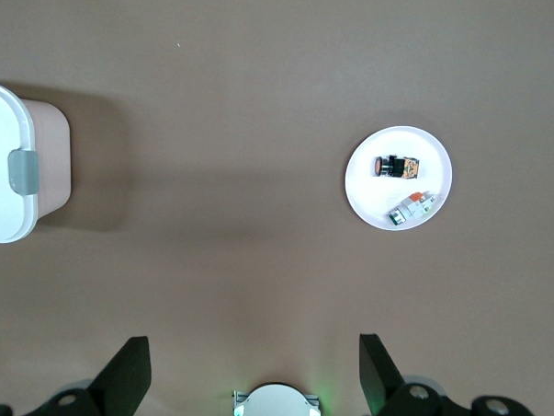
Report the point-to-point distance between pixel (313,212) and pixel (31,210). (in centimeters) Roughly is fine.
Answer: 46 cm
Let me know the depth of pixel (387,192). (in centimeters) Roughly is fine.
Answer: 64 cm
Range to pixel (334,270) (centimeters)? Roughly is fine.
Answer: 69 cm
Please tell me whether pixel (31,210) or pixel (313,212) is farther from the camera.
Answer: pixel (313,212)
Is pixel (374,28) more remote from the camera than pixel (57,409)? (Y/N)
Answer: Y
